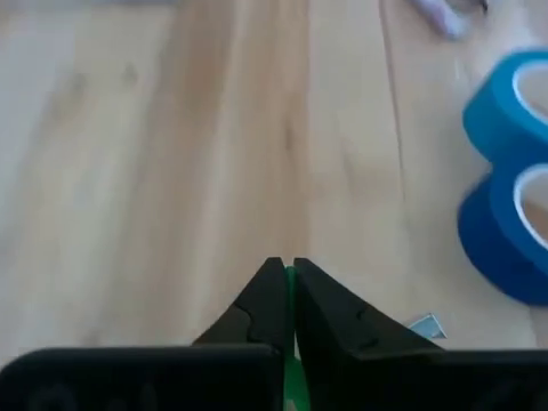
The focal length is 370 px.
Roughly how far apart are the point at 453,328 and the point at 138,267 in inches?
4.87

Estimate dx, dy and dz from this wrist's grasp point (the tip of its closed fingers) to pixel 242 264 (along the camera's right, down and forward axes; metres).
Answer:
(-0.018, 0.003, 0.038)

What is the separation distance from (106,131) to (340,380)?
0.155 metres

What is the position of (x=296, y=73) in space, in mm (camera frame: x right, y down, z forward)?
(12, -71, 199)

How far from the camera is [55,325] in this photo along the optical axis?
13.0 centimetres

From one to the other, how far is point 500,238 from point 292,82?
0.396ft

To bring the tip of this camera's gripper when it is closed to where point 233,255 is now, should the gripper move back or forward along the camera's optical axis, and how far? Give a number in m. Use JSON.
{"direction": "forward", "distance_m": 0.039}

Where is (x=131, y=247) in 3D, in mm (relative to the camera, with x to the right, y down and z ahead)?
(-57, 17, 146)

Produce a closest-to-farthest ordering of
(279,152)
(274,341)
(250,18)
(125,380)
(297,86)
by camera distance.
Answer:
(125,380) → (274,341) → (279,152) → (297,86) → (250,18)

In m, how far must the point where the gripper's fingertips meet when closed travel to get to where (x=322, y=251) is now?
0.045

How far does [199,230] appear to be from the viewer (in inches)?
6.00

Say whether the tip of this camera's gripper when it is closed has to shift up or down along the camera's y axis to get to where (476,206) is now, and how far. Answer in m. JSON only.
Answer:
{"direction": "up", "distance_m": 0.020}

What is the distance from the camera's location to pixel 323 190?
16.6cm

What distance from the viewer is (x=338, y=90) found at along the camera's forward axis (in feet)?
0.642

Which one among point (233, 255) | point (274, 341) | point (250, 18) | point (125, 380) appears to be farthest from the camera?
point (250, 18)

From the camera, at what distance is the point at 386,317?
2.77 inches

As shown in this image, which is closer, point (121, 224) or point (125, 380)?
point (125, 380)

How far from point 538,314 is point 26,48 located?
0.895 ft

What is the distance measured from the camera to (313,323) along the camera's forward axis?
0.080 m

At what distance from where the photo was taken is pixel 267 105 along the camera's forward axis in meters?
0.187

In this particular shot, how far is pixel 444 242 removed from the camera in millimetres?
159

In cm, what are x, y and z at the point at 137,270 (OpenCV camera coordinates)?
(-5.4, 2.5, 14.2)

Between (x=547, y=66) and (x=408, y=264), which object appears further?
(x=547, y=66)

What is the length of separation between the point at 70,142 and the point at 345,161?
129 mm

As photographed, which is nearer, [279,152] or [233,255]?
[233,255]

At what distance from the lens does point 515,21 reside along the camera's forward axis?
0.772 feet

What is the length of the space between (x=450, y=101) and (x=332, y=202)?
0.093 meters
